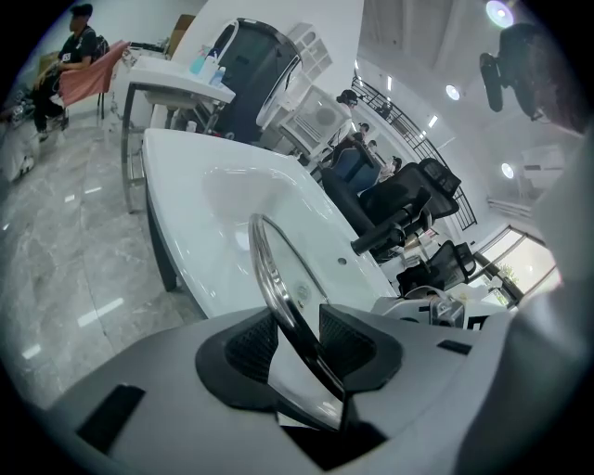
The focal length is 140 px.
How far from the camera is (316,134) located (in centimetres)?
111.9

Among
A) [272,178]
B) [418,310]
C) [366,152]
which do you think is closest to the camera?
[418,310]

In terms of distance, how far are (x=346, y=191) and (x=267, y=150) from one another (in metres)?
0.572

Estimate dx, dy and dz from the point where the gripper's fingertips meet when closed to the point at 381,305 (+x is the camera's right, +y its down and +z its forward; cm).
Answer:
(10.3, 4.2, 5.0)

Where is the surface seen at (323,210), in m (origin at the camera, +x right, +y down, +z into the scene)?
(0.063, -0.061, 0.349)

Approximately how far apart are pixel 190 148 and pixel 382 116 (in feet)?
21.892

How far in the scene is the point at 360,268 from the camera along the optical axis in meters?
0.313

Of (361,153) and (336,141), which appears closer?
(361,153)

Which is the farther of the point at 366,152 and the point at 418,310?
the point at 366,152

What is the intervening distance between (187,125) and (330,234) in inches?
54.82

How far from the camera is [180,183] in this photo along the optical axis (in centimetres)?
13.0

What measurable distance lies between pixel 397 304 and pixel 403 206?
93.8 cm

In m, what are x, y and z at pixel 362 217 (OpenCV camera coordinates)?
(0.324, -0.085, 0.675)

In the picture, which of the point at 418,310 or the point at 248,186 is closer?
the point at 418,310

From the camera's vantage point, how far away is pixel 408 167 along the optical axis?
85.4cm

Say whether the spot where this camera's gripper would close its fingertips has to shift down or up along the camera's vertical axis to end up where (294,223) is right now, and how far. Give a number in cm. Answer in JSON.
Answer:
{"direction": "up", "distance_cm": 8.1}

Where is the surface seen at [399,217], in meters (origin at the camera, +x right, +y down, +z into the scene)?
(0.236, -0.039, 0.286)

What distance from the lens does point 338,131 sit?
1123mm

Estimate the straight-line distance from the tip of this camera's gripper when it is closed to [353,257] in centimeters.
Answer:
24.3

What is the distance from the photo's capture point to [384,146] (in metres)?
4.152

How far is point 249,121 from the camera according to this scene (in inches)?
41.88

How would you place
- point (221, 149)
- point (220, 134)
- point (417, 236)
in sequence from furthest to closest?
point (417, 236), point (220, 134), point (221, 149)

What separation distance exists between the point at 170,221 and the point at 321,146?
1365 mm

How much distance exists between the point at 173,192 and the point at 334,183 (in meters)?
0.712

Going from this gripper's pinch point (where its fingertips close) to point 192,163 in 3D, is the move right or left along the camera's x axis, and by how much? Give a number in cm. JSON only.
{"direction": "left", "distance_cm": 15.4}

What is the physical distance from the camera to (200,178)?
6.04 inches

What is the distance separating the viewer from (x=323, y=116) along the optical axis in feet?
3.371
